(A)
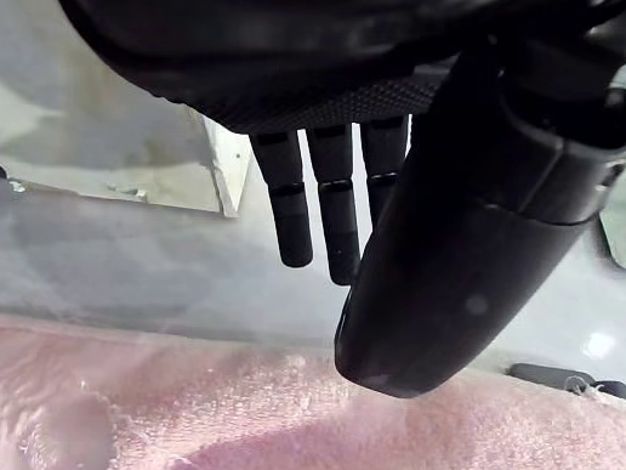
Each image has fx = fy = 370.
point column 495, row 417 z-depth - 172 millimeters
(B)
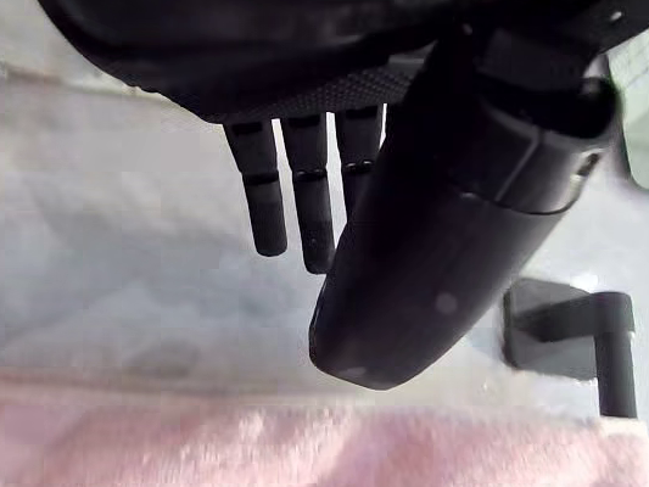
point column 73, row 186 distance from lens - 229 millimeters
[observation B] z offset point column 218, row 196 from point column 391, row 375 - 164 millimeters
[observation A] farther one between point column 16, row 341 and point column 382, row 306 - Point column 16, row 341
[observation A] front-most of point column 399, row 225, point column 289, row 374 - Point column 399, row 225
